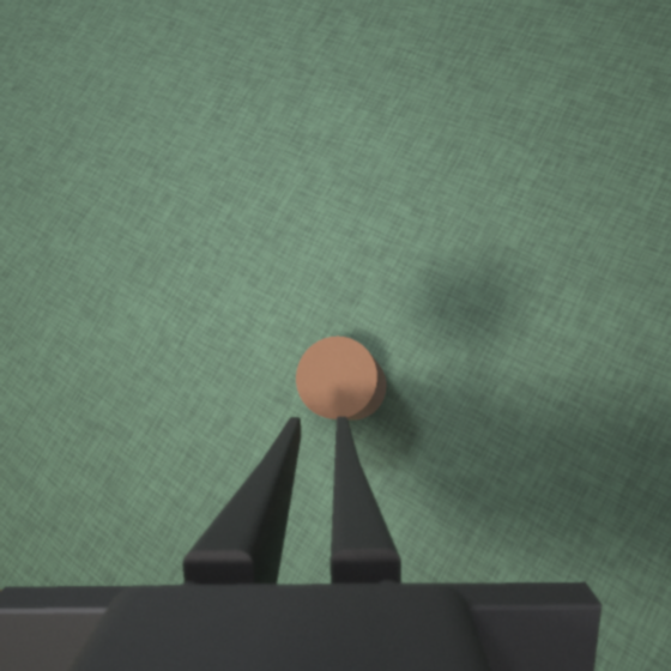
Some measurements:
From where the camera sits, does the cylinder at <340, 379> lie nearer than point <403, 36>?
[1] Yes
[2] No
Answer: 1
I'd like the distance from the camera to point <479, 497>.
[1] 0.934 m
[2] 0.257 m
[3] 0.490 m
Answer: 2
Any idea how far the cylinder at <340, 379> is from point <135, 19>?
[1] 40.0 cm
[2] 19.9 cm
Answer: 1
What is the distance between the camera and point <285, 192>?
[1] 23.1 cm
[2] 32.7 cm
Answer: 2
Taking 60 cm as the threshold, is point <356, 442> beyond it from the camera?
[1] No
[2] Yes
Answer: 1
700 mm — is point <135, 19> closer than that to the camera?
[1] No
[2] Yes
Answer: 2
